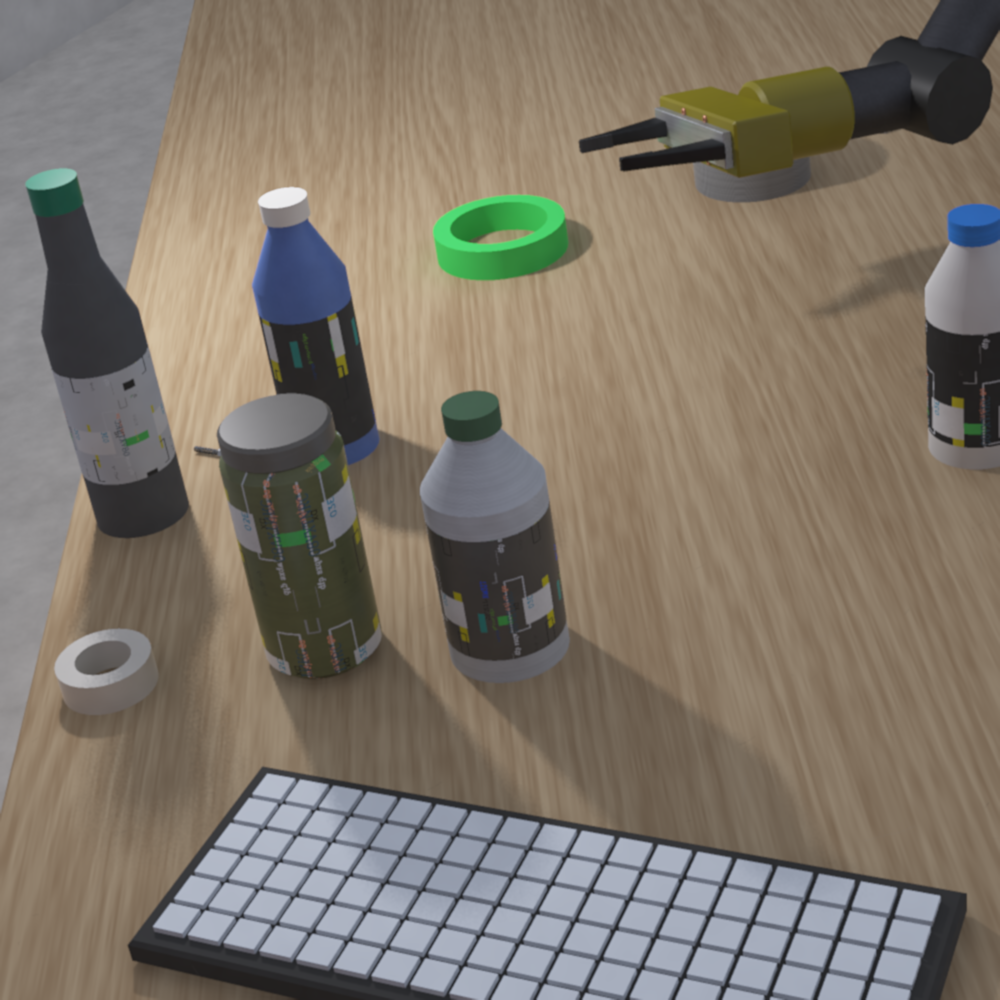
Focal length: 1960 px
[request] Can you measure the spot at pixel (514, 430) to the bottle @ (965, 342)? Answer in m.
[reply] Roughly 0.305 meters
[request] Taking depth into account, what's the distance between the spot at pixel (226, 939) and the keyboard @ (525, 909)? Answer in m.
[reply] Roughly 0.137 meters
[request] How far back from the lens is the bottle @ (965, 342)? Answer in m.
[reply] Roughly 1.124 meters
